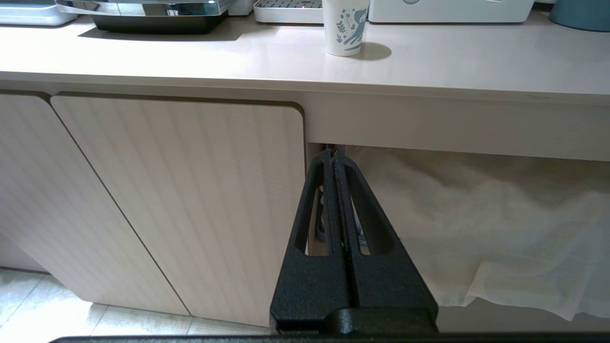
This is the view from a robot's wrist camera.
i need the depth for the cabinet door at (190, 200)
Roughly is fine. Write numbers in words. Sixty centimetres.
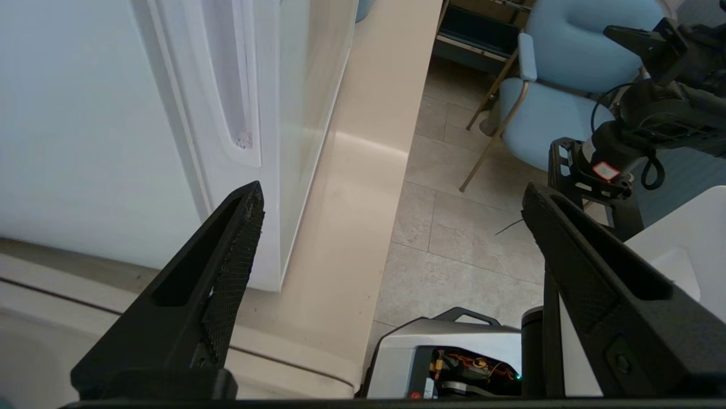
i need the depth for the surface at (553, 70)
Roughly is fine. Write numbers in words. One hundred fifty-two centimetres.
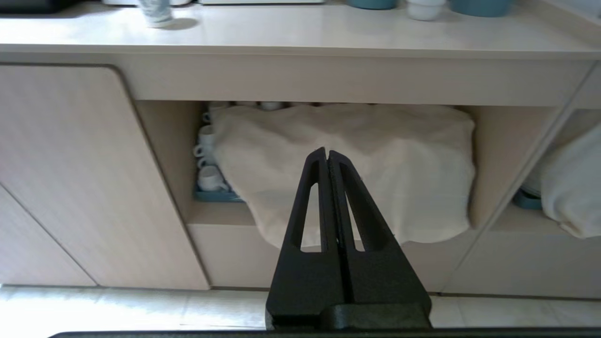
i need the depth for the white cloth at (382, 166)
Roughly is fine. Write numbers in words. Seventy-eight centimetres.
